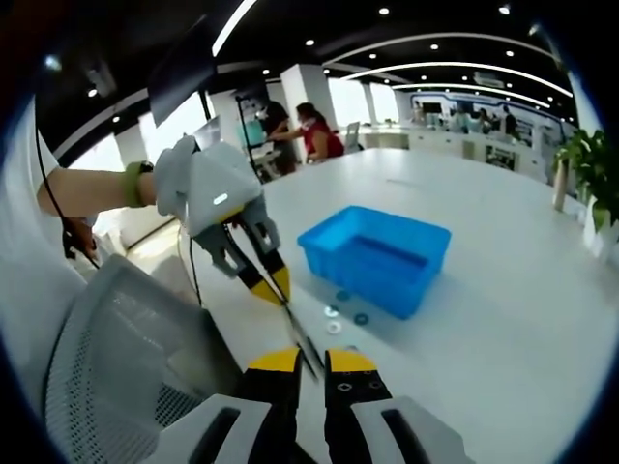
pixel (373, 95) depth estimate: 459.8 cm
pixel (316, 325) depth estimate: 21.6 cm
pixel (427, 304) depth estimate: 20.3 cm
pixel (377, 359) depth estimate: 16.7 cm
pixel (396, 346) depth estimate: 17.3 cm
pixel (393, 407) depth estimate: 4.9 cm
